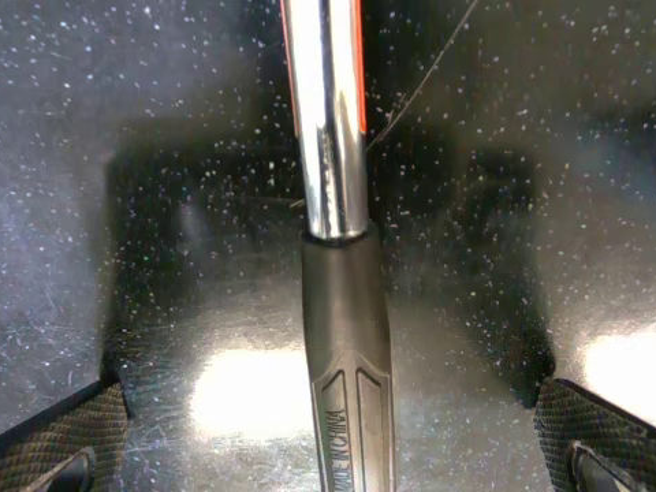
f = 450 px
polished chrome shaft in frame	1
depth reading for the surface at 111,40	7 cm
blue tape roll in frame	0
